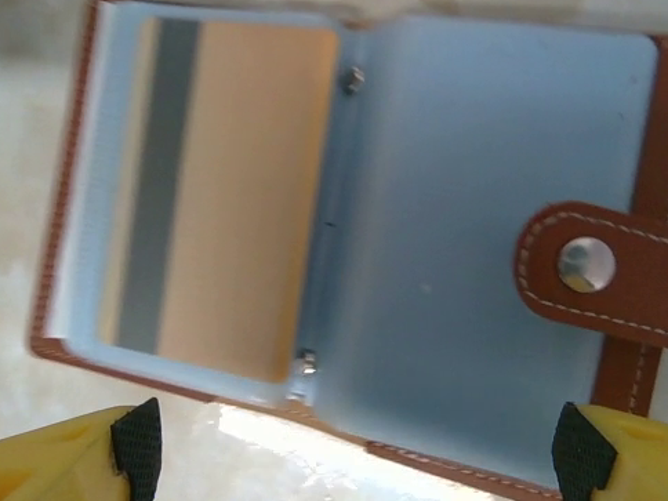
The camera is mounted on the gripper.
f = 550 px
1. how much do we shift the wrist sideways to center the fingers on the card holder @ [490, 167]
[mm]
right 29
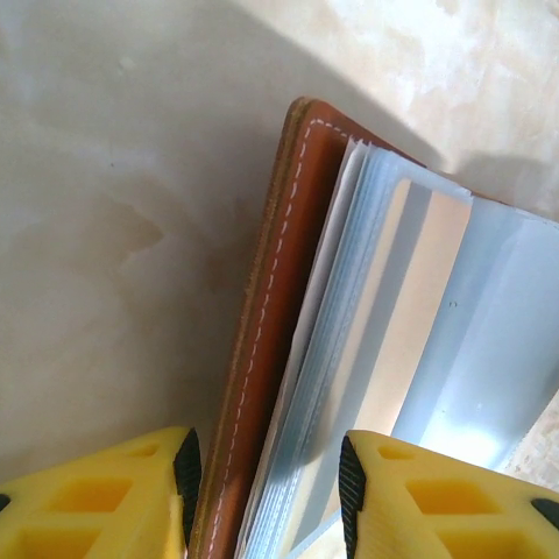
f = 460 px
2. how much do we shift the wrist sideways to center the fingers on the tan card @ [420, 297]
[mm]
right 36
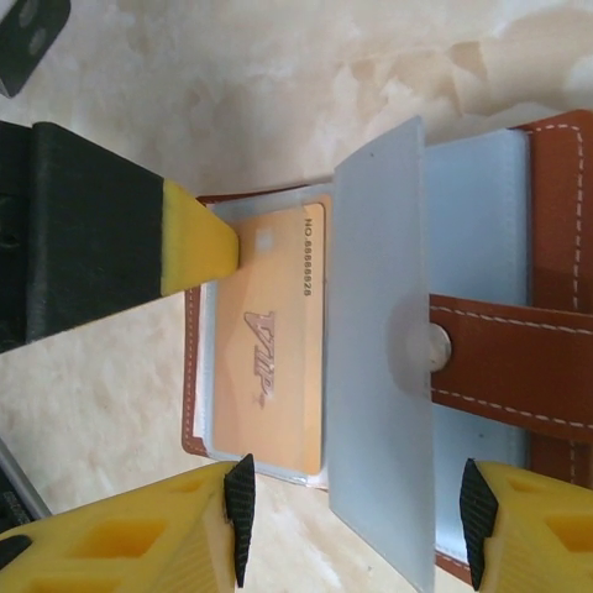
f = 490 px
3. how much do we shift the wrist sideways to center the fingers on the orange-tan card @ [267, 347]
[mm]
left 30
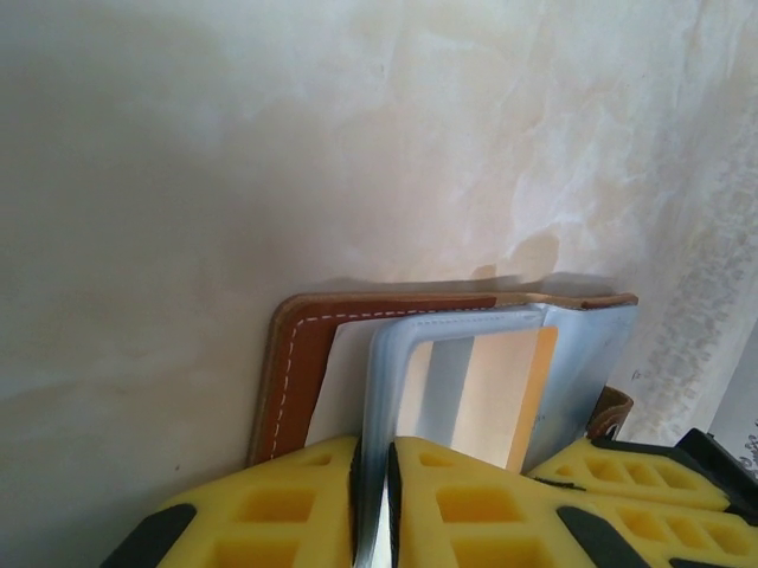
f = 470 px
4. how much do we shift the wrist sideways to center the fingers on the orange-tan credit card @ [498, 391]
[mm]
right 31
